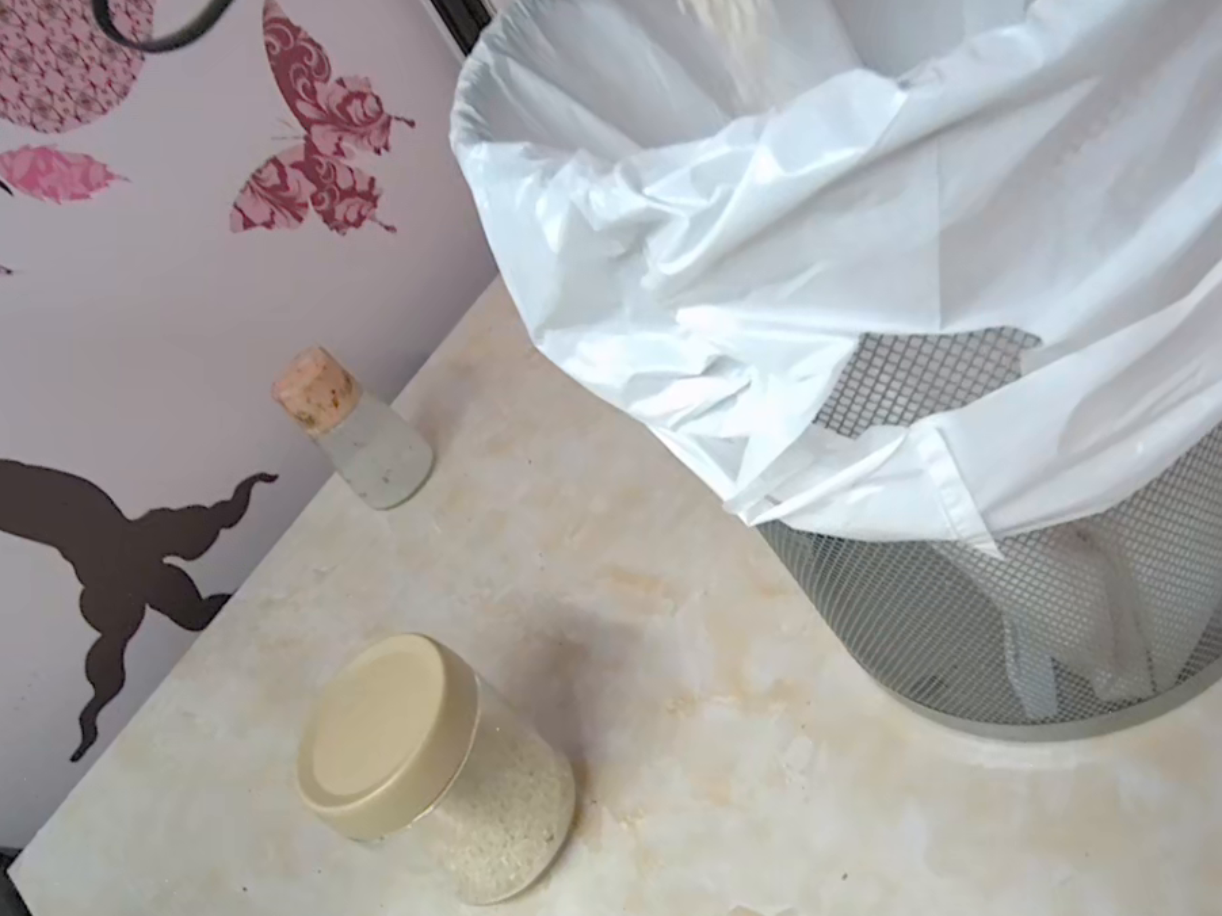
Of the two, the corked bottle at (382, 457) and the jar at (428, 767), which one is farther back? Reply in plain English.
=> Out of the corked bottle at (382, 457) and the jar at (428, 767), the one further from the camera is the corked bottle.
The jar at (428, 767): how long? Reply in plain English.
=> The actual length of the jar at (428, 767) is close to 12.8 centimeters.
